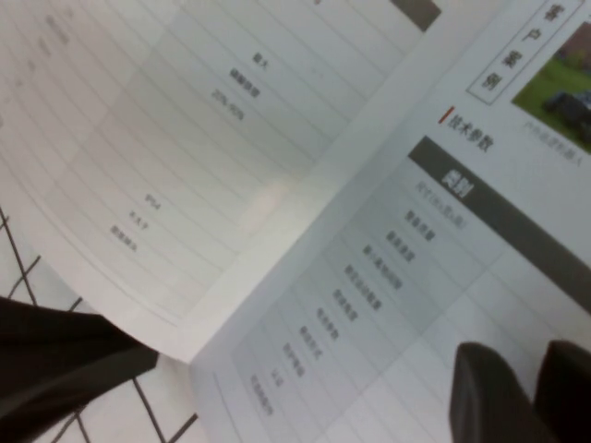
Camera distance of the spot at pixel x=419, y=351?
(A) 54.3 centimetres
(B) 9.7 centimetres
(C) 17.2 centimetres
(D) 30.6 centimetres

(C) 17.2 centimetres

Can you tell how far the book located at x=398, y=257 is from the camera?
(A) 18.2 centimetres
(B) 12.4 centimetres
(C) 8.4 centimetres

(A) 18.2 centimetres

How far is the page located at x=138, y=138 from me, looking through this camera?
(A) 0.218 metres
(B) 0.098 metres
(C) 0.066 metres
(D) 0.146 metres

(A) 0.218 metres

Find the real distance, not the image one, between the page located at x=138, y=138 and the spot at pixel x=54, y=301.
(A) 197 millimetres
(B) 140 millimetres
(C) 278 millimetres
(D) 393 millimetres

(B) 140 millimetres

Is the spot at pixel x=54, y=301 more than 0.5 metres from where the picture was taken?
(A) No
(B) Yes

(A) No

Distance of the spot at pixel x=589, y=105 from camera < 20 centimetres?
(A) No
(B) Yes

(B) Yes

